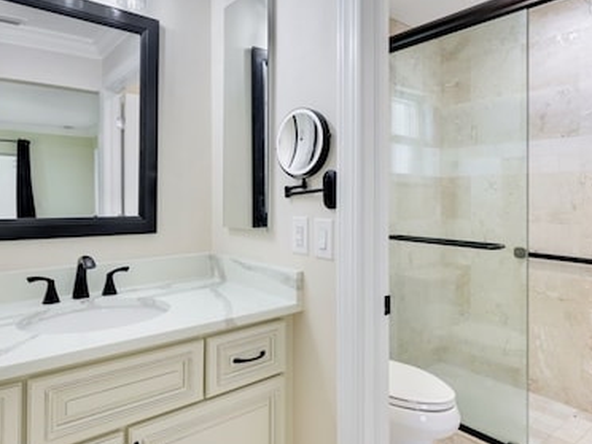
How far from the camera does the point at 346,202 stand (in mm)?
1259

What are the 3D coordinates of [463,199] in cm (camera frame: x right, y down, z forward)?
(98, -14, 258)

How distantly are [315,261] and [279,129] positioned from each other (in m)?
0.48

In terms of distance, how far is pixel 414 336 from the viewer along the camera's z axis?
8.78 feet

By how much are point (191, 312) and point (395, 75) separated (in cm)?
190

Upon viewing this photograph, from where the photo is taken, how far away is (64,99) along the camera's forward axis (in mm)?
1463

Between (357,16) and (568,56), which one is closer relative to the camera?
(357,16)

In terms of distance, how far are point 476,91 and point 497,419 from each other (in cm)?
175

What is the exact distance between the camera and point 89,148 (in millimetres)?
1526

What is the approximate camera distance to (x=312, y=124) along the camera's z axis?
134 centimetres

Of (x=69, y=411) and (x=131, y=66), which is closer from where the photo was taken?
(x=69, y=411)

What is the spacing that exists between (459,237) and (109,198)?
77.2 inches

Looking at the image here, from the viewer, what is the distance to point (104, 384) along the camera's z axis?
106 cm

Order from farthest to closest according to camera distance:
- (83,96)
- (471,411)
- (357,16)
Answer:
(471,411)
(83,96)
(357,16)

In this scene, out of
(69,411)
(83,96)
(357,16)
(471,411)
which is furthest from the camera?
(471,411)

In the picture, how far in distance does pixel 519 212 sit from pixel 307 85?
161 centimetres

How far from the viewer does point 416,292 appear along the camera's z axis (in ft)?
8.77

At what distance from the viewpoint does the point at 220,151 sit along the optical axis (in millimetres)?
1795

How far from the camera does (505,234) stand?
2429 mm

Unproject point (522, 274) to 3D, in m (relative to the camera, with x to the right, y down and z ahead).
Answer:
(1.22, 0.27, 2.42)

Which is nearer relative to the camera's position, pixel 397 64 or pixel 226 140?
pixel 226 140

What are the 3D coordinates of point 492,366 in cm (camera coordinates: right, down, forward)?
(104, 76, 241)

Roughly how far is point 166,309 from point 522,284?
1.94 metres
